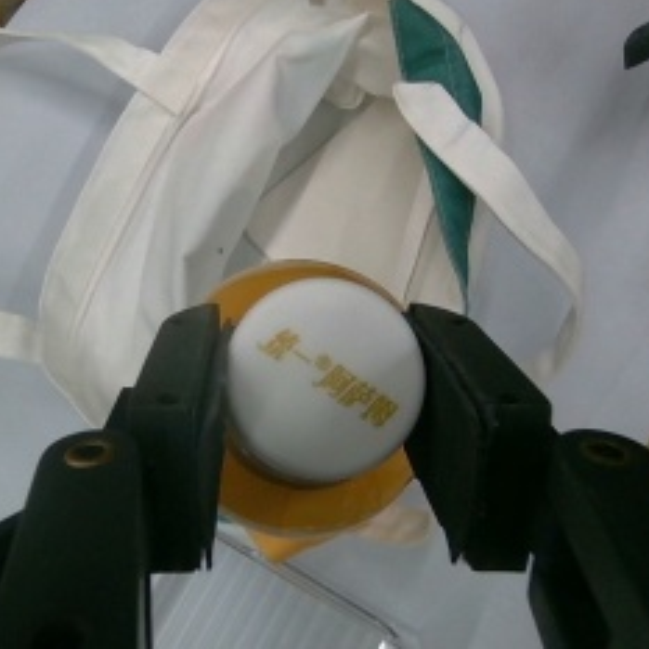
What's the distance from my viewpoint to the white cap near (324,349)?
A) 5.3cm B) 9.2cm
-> B)
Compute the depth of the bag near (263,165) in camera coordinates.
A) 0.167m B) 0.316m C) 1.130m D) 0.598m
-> B)
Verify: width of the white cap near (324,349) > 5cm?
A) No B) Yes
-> A)
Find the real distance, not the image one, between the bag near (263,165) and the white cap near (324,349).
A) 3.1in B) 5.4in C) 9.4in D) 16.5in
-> C)
